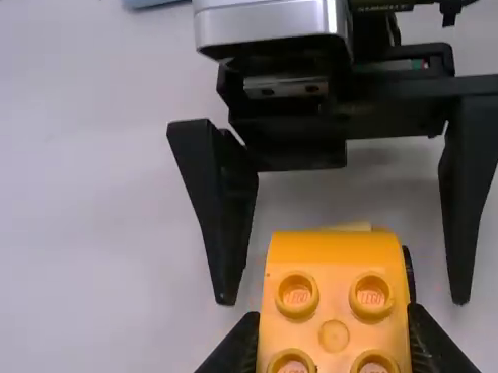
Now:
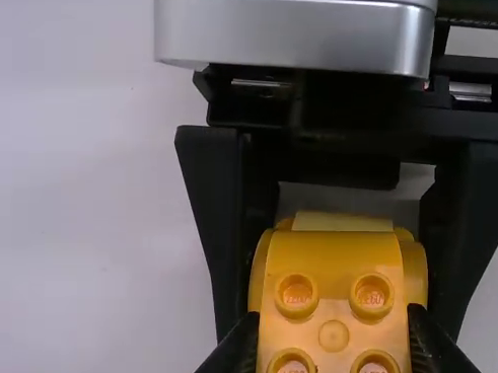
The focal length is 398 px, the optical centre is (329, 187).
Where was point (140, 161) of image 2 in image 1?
[188, 208]
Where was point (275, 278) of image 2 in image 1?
moved
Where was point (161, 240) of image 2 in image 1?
hidden
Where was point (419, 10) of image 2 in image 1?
moved
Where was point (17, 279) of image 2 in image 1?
[110, 312]
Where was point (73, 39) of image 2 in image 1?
[119, 116]
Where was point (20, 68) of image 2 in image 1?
[82, 147]
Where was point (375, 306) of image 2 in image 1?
moved
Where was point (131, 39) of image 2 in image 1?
[164, 109]
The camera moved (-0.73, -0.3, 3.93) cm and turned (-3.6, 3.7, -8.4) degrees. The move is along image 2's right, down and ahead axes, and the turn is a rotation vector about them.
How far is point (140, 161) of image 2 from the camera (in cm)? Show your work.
Match in image 1: (188, 208)
Lens distortion: small
Without the rotation = (188, 208) rotated by (3.6, -3.7, 8.4) degrees = (159, 160)
Parallax in x = 159 - 140 = 19 px
Pixels from centre = 159 - 329 = -170 px
Depth = (focal length * move right - pixels from centre * move ahead) / parallax = (398 * (-0.73) - (-170) * 3.93) / 19 = (-290.54 - (-668.1)) / 19 = 377.56 / 19 = 19.9 cm
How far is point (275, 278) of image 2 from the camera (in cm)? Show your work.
Match in image 1: it moved, so can't triangulate
Depth ≈ 9.1 cm
